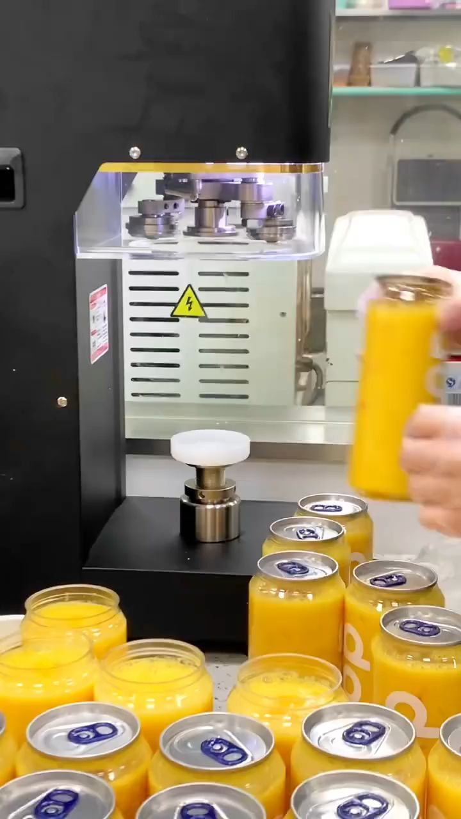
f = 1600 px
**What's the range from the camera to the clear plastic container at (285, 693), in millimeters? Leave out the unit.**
1073

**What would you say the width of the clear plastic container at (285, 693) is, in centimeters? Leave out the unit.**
7.4

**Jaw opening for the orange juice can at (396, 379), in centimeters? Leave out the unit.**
5.1

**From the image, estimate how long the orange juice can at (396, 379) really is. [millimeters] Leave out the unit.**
145

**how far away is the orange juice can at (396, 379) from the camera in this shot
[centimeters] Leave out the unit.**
102.7

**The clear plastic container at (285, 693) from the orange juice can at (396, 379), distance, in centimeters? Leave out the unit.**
22.6

